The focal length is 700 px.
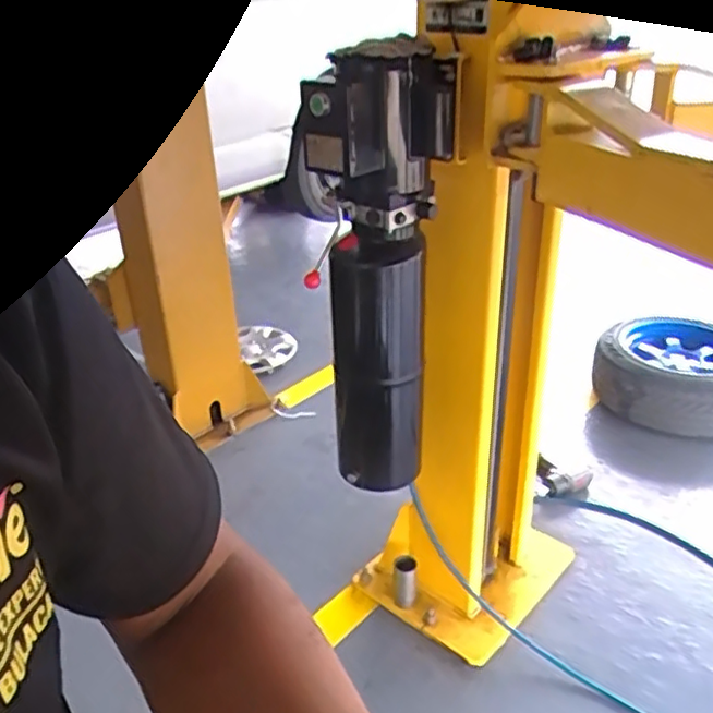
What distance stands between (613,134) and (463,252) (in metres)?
0.481

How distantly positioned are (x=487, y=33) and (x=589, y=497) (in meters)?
1.365

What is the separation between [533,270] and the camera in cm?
148.3

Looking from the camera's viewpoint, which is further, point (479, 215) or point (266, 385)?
point (266, 385)

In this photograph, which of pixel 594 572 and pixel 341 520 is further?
pixel 341 520

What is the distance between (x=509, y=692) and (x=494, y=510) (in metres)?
0.399

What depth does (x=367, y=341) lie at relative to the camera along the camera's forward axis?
4.083ft

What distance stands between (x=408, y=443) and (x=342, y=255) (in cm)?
38.6

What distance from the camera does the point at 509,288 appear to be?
1400 mm

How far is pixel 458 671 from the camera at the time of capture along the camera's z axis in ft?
5.017

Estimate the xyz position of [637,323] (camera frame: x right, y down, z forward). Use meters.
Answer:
(0.948, -0.112, 2.353)

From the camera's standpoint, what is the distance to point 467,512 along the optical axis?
5.265ft

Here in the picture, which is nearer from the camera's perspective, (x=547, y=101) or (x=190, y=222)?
(x=547, y=101)

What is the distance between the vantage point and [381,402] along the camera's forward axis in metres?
1.245

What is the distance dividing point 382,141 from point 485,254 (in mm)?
303

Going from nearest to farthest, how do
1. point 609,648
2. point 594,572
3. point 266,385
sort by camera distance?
point 609,648, point 594,572, point 266,385

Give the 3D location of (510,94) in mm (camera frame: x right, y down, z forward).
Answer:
(256, -436, 1159)

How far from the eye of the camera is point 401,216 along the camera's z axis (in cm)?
116.5

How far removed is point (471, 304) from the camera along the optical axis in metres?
1.405

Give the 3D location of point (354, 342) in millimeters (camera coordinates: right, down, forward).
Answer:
(-3, -24, 1238)

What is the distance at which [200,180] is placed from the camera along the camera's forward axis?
202.1 centimetres

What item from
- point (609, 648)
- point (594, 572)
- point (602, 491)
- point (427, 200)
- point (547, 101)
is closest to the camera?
point (547, 101)

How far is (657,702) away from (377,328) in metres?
0.981
